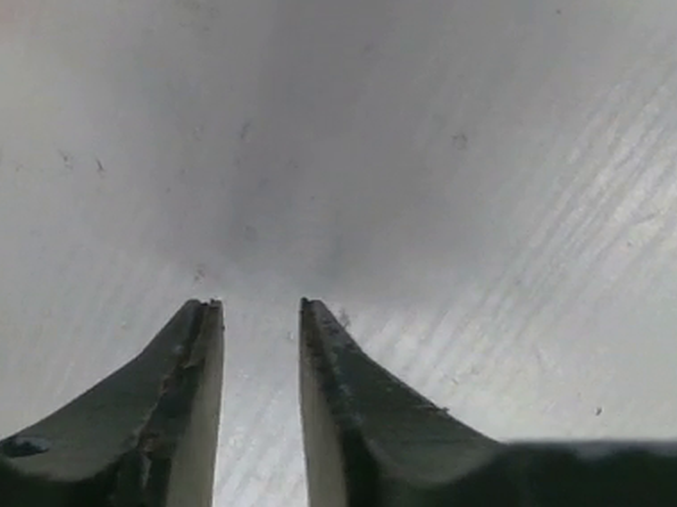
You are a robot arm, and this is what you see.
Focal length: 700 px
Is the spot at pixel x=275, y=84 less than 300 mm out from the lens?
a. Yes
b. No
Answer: a
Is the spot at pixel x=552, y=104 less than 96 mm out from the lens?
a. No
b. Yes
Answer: a
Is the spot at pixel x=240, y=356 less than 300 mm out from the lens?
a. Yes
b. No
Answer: a
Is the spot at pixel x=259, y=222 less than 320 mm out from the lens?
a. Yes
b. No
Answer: a
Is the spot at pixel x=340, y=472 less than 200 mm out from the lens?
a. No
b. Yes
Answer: b
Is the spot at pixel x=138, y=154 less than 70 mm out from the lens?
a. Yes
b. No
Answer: b
